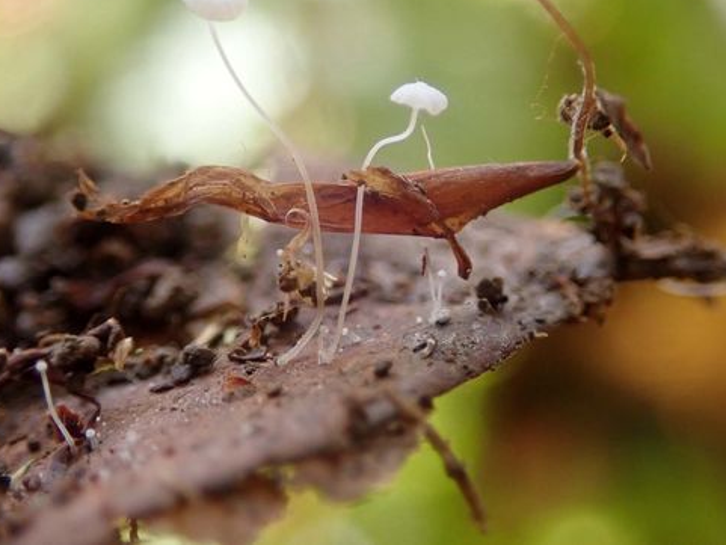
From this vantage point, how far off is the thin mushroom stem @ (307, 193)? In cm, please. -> 6.8 cm
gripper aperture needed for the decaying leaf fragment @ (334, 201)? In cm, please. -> 0.3 cm
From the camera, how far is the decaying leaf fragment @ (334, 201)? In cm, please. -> 6.9 cm
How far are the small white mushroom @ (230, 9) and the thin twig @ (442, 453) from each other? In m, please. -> 0.021 m
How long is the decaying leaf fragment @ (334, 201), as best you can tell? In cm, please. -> 2.4 cm
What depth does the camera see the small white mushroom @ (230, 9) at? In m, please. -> 0.063 m
